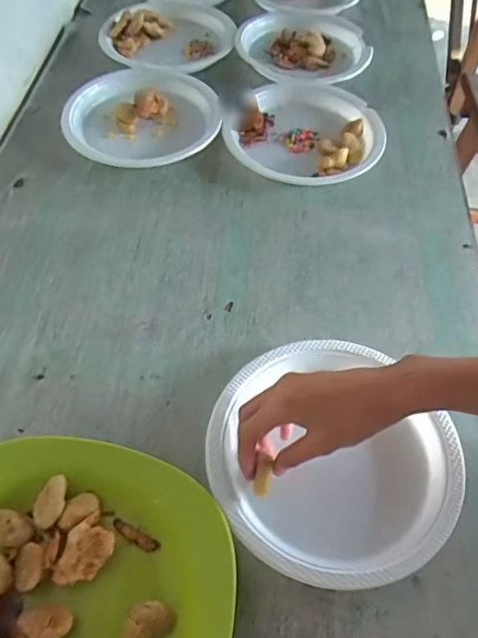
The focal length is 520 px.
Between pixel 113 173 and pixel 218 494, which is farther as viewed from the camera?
pixel 113 173

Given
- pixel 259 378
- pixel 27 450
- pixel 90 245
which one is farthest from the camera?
pixel 90 245

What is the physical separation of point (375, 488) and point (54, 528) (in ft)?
0.87

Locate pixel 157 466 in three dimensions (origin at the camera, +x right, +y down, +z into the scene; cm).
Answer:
(-6.5, 11.7, 41.2)

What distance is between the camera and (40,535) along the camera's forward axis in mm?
396

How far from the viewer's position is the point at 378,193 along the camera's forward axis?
0.63 metres

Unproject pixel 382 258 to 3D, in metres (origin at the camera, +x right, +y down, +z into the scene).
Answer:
(0.162, -0.068, 0.583)

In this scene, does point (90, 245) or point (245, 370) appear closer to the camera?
point (245, 370)

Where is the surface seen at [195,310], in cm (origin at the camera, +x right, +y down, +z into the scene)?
(-4.4, -0.8, 53.1)

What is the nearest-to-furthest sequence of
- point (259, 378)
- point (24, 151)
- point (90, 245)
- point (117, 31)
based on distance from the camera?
point (259, 378)
point (90, 245)
point (24, 151)
point (117, 31)

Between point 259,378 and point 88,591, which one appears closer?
point 88,591

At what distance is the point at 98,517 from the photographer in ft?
1.33

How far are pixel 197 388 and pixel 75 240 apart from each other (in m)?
0.23

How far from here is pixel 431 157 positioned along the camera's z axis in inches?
26.57

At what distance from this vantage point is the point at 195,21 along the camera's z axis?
84.4 cm

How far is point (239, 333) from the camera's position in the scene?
51.8cm

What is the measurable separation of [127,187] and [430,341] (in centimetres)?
39.2

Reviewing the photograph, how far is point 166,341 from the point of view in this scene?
512mm

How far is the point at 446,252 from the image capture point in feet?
1.93

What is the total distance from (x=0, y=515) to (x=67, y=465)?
59 mm

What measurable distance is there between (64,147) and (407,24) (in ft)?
2.11

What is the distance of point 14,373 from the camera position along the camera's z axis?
48.7cm

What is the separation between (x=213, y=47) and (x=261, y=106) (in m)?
0.17
